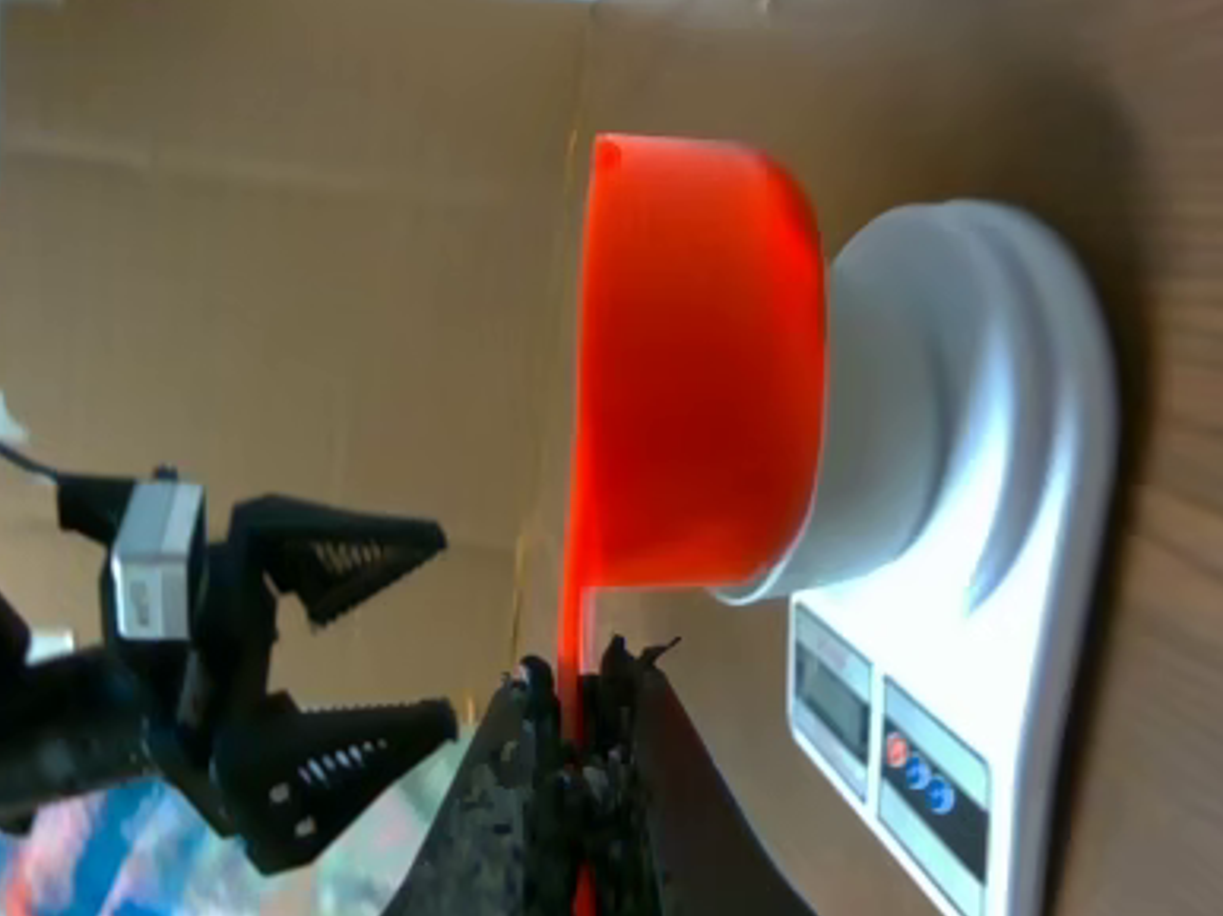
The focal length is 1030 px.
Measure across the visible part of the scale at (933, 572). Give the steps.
Actual size: about 22.2 cm
Edge pixels: (868, 828), (970, 205)
Size in pixels = sqrt((970 - 868)^2 + (828 - 205)^2) = 631 px
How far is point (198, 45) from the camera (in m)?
1.031
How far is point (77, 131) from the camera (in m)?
1.033
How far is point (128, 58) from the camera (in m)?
1.027
